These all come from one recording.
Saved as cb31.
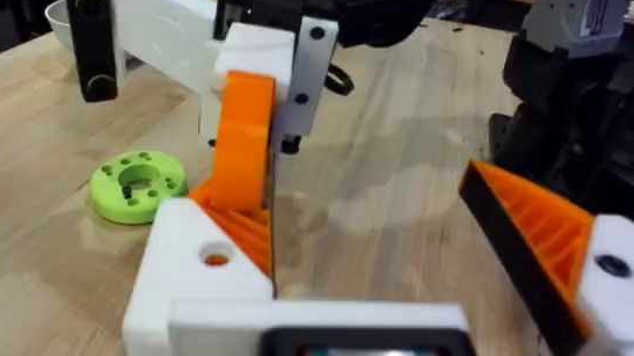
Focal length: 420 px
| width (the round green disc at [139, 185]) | 8.7 centimeters |
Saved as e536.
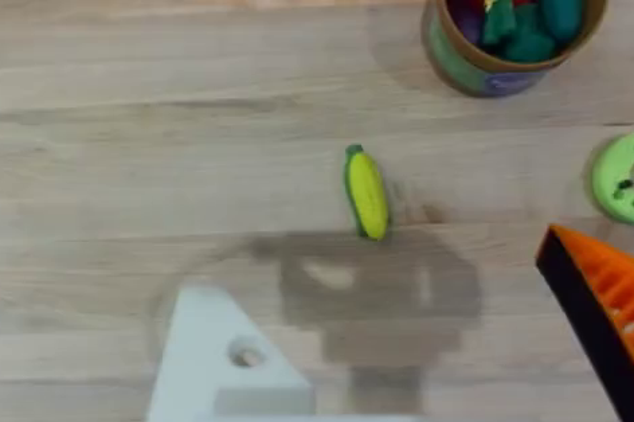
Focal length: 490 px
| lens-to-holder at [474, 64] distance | 45.2 centimeters |
